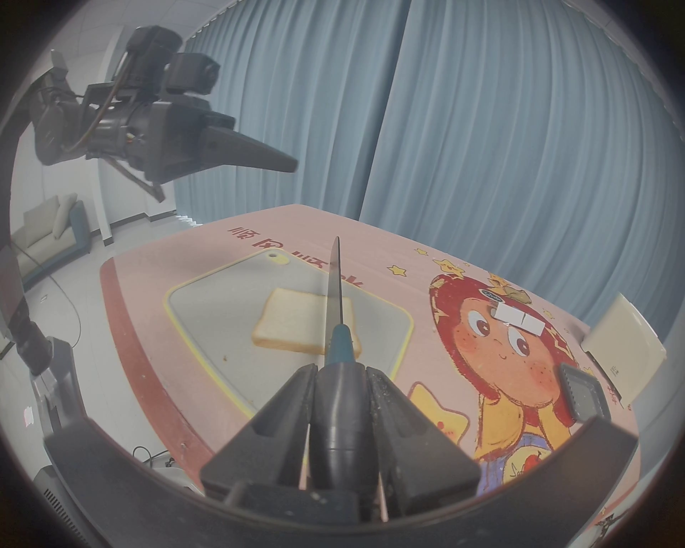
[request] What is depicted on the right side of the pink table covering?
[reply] A red-haired cartoon girl
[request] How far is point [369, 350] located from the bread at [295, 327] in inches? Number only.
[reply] 3.0
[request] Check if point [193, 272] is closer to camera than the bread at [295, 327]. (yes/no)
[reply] No.
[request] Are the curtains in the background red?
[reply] No, the curtains are blue.
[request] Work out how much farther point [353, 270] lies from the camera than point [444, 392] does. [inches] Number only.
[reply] 6.3
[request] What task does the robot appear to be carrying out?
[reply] Cutting a slice of bread
